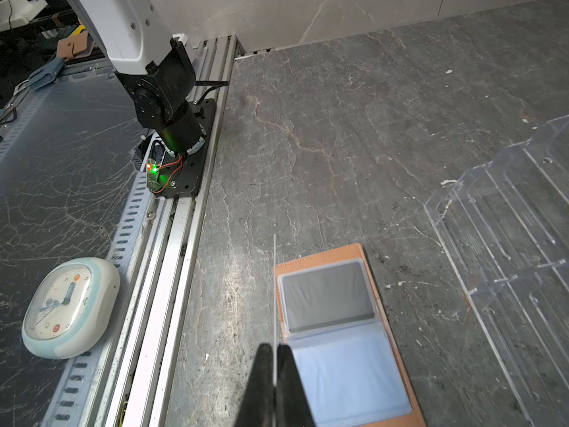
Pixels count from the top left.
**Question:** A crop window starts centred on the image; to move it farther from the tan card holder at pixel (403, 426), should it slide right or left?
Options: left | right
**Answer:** left

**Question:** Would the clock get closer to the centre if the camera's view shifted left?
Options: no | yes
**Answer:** yes

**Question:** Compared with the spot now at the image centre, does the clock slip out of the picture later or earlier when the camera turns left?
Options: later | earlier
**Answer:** later

